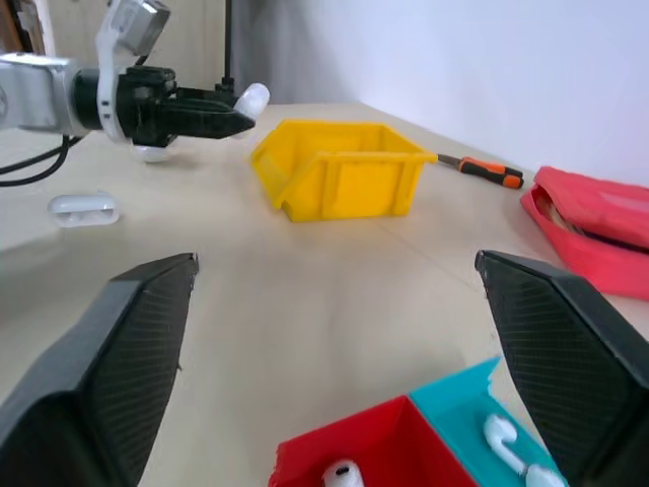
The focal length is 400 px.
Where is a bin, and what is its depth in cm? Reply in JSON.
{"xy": [320, 169], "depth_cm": 40.3}
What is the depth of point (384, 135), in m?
0.54
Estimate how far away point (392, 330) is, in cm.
30.2
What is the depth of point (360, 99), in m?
1.01
